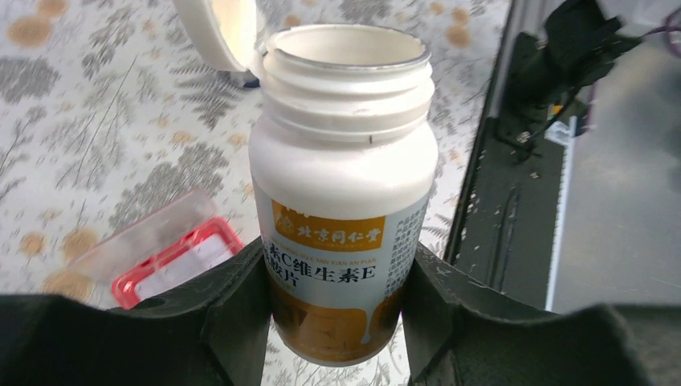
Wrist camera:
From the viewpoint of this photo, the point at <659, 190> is 493 millimeters away.
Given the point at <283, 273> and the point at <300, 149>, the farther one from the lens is the point at <283, 273>.
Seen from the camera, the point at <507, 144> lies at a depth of 460 millimeters.
